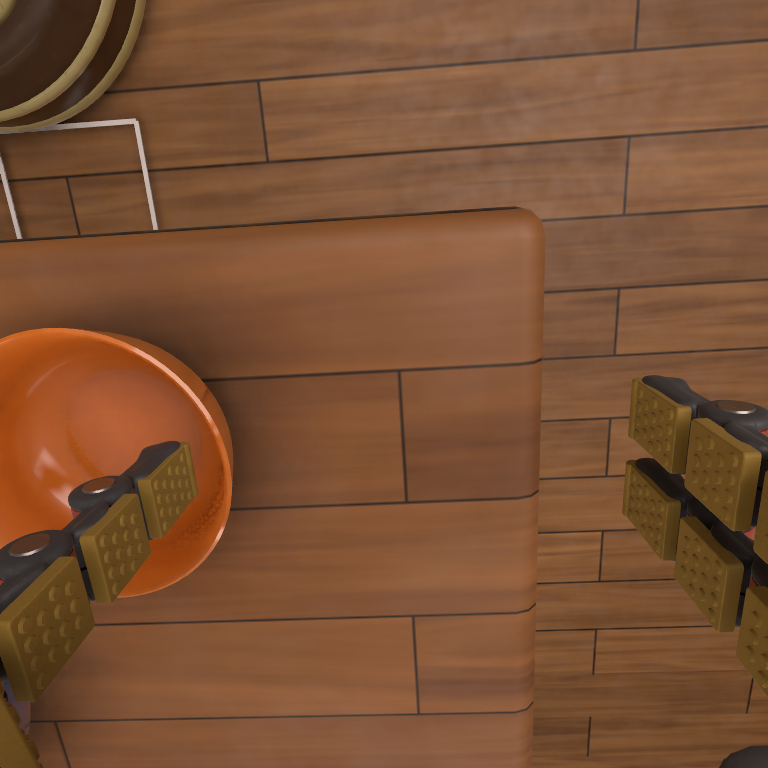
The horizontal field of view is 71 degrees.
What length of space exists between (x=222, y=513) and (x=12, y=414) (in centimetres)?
9.5

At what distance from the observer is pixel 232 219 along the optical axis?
0.994 metres

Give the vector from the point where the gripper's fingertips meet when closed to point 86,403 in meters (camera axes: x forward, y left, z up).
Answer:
(0.052, 0.127, 0.014)

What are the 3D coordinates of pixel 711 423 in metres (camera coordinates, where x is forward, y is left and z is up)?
(0.122, -0.074, -0.009)

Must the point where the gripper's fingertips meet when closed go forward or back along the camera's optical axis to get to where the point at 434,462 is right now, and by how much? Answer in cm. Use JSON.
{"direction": "forward", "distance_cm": 6.2}

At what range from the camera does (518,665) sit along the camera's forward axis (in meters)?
0.261

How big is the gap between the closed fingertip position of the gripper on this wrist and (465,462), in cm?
6.9

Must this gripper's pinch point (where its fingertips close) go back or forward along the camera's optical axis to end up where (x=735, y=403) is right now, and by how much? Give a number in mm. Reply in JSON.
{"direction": "back", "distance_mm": 39}

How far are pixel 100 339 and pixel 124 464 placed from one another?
74mm

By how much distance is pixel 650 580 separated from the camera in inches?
47.19

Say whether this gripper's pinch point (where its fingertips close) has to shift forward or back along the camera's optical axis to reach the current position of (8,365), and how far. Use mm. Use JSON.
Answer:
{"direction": "forward", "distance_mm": 25}

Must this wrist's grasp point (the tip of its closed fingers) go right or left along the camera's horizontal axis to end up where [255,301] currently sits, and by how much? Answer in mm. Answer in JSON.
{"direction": "left", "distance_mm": 57}

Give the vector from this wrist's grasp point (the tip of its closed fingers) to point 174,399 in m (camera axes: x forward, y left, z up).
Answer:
(0.050, 0.091, 0.016)

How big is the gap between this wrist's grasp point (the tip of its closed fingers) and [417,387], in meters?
0.057

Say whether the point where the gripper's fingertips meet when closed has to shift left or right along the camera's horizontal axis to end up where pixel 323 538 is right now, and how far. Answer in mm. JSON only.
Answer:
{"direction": "left", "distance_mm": 34}

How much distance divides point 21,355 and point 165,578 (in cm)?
9.6

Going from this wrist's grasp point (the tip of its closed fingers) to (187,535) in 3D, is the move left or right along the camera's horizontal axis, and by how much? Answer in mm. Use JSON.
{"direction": "left", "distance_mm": 86}

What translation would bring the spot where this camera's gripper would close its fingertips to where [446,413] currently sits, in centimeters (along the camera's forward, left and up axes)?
(5.5, -1.9, 1.0)

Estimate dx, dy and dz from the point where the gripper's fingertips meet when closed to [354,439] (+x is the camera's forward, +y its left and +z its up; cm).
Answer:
(6.0, 1.9, -0.1)

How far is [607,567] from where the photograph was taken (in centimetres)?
119.2
